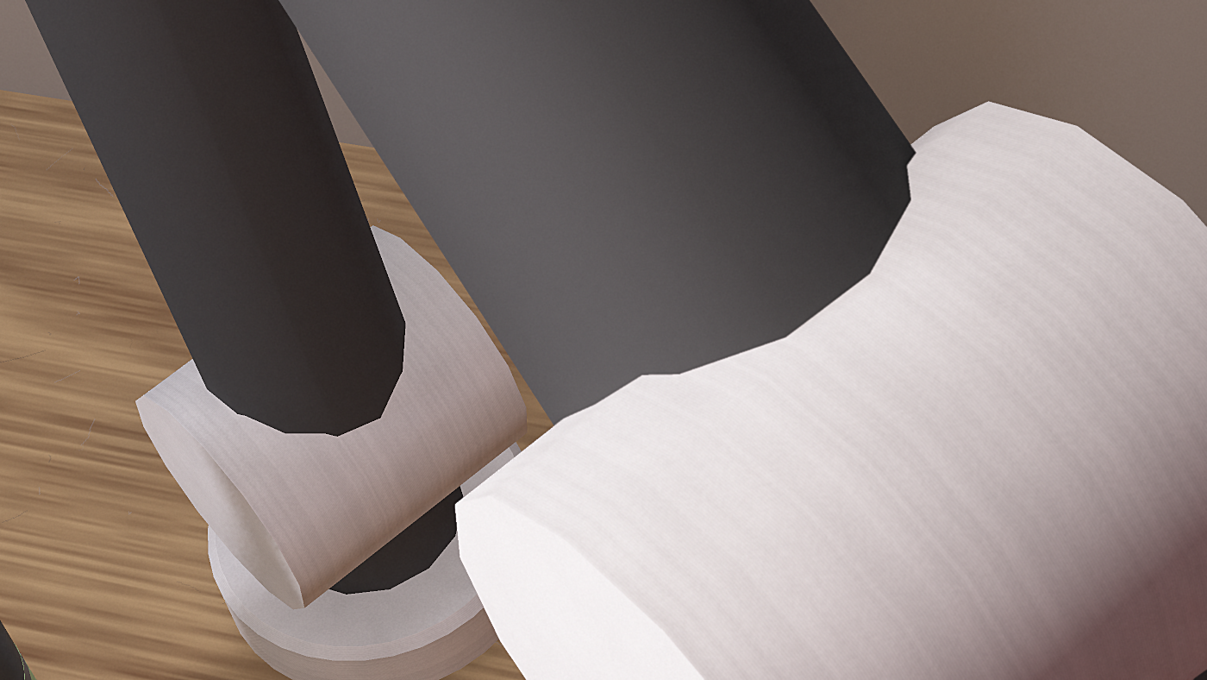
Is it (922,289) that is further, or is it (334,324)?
(334,324)

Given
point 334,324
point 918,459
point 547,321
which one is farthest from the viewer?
point 334,324

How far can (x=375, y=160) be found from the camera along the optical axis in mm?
1265

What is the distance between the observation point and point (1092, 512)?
0.422 m

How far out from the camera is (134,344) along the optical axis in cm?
122.2

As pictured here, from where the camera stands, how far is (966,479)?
1.371ft

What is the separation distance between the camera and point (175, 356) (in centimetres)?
121.5

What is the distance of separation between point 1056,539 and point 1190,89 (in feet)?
2.260

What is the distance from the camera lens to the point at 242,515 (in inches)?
40.23

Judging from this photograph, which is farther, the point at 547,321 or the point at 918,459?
the point at 547,321

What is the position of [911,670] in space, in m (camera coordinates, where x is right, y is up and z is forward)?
(0.045, -0.048, 0.411)

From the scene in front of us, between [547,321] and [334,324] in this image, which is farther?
[334,324]

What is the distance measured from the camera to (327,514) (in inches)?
39.86

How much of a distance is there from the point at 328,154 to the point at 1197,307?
0.543m

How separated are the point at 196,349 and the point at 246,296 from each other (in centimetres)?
5.0

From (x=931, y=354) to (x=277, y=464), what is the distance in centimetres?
60.1

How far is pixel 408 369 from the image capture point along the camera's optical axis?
40.17 inches

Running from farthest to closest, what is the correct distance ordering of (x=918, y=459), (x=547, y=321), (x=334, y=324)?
(x=334, y=324), (x=547, y=321), (x=918, y=459)

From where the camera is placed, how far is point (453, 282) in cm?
121.9

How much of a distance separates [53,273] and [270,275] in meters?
0.336

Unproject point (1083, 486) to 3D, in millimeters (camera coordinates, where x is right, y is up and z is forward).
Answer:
(71, -22, 421)

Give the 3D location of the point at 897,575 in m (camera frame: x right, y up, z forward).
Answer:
(0.043, -0.034, 0.412)
